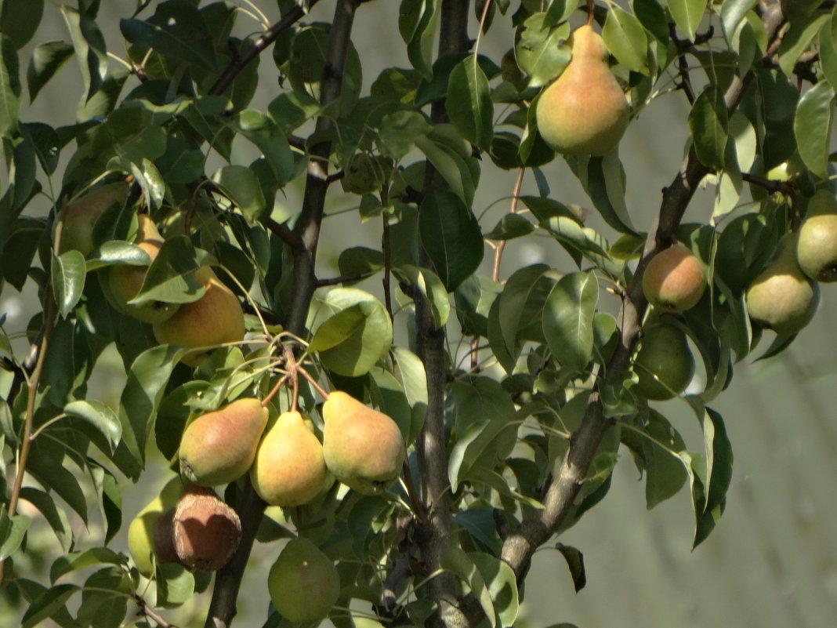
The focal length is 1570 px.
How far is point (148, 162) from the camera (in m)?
1.050
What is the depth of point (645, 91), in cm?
118.5
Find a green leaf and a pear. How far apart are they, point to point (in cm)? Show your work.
Green leaf: pixel (143, 404), depth ≈ 107.7 cm
Pear: pixel (583, 101), depth ≈ 109.8 cm
Difference in the image plane ≈ 37.1 cm
Depth difference = 109.8 - 107.7 = 2.1 cm
Total distance = sqrt(difference in the image plane^2 + depth difference^2) = sqrt(37.1^2 + 2.1^2) = 37.2 cm
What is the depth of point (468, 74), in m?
1.151
